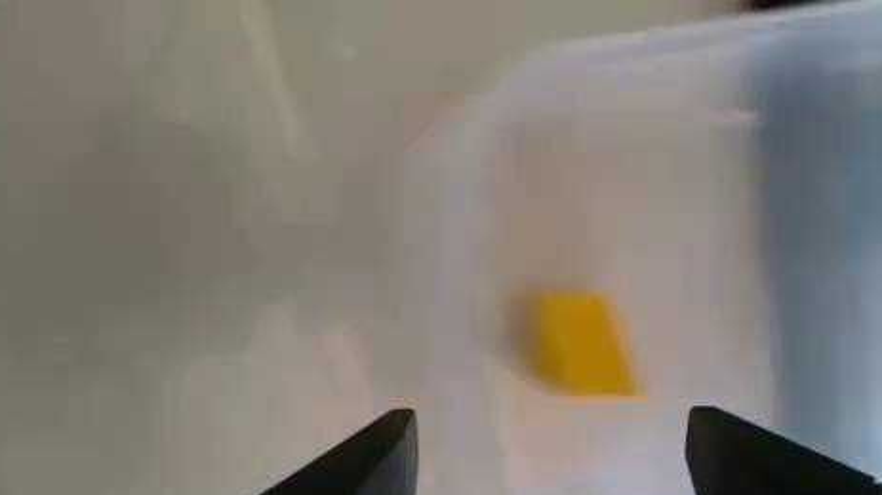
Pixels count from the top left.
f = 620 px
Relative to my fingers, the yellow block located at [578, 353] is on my right.
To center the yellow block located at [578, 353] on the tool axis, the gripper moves 0.021 m to the right and 0.027 m down.
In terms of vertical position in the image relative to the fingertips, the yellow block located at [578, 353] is further up.
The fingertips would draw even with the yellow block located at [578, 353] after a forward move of 0.115 m.
